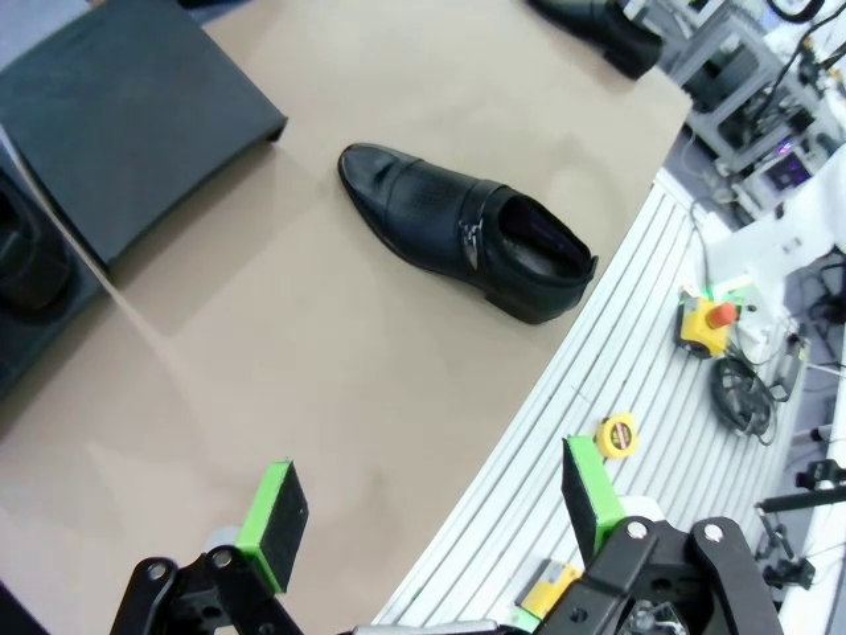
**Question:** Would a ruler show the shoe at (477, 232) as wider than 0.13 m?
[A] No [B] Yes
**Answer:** A

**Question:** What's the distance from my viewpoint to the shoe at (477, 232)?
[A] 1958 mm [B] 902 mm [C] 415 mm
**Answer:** C

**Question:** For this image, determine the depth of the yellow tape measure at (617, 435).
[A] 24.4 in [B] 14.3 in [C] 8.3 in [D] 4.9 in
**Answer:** A

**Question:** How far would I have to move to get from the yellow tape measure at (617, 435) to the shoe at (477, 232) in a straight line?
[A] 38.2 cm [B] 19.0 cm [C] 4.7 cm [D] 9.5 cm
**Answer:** A

